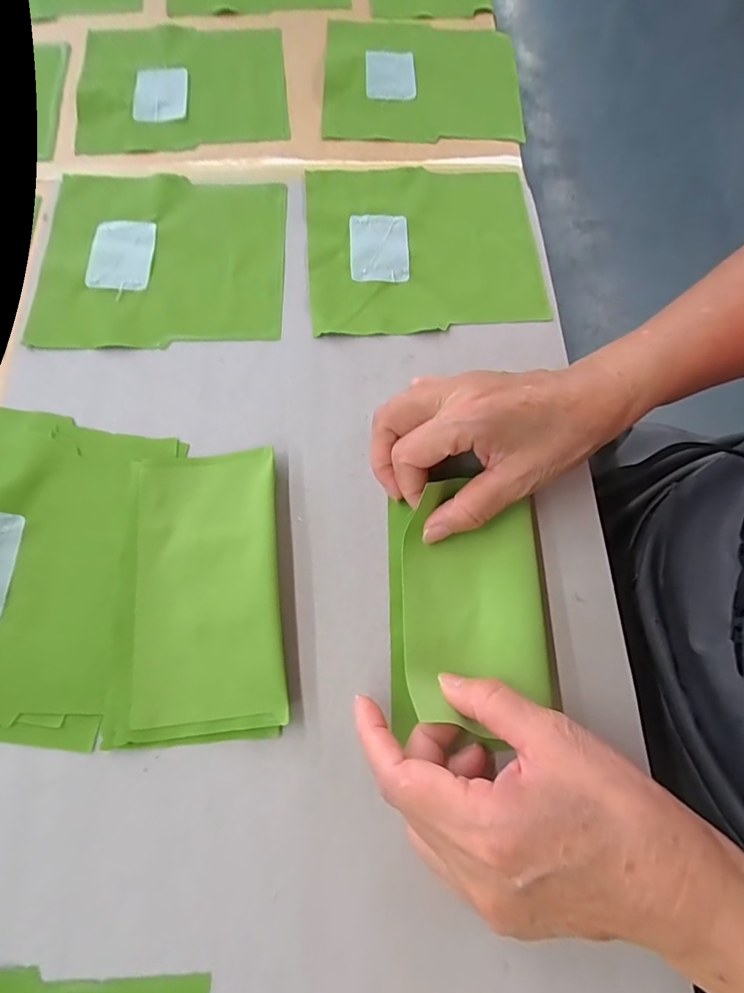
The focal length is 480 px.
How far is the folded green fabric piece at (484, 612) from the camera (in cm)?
26.1
